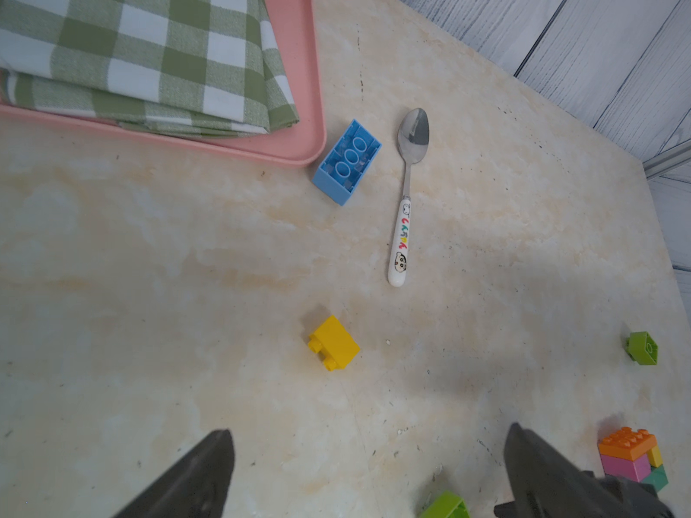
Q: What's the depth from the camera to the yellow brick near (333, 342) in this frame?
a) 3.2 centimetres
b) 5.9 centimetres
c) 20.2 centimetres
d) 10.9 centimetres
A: c
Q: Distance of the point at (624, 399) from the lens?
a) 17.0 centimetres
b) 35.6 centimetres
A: b
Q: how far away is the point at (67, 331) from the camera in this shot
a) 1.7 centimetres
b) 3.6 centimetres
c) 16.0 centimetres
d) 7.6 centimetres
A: c
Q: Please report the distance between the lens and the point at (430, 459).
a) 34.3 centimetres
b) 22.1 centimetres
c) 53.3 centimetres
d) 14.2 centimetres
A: b
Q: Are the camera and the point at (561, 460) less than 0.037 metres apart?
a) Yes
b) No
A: b
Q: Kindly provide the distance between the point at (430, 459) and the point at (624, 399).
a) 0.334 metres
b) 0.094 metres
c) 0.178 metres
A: a
